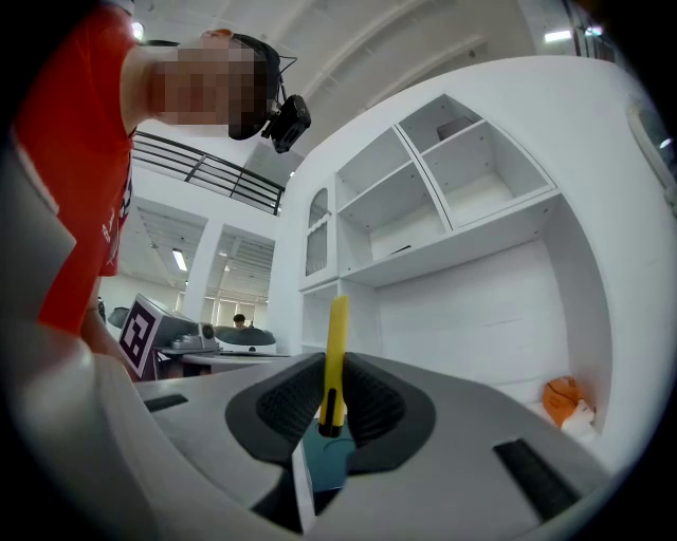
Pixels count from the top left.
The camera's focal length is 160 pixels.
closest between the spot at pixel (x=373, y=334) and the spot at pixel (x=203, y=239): The spot at pixel (x=373, y=334)
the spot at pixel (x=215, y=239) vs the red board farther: Not in the image
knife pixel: (x=336, y=329)
